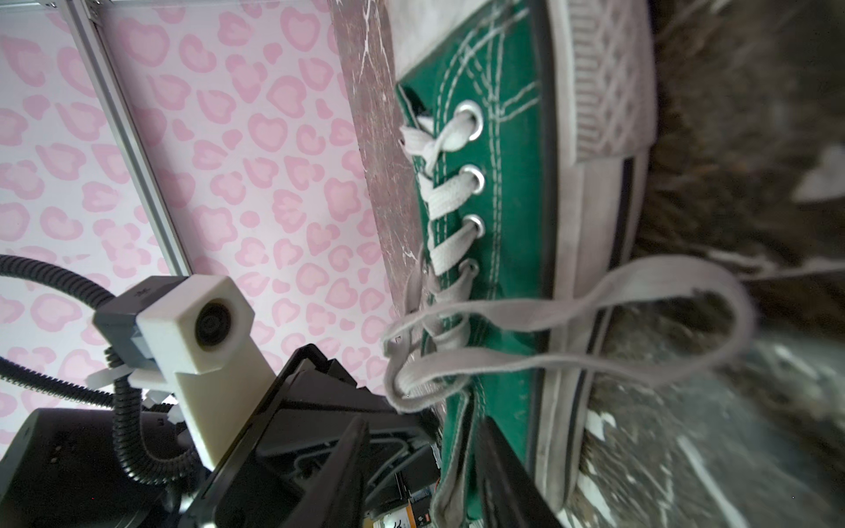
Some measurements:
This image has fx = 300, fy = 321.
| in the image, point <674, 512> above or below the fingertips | below |
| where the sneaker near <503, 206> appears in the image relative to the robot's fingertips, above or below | above |
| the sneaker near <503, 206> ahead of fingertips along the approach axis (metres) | 0.025 |
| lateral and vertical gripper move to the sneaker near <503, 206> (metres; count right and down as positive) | 0.026, -0.062 |
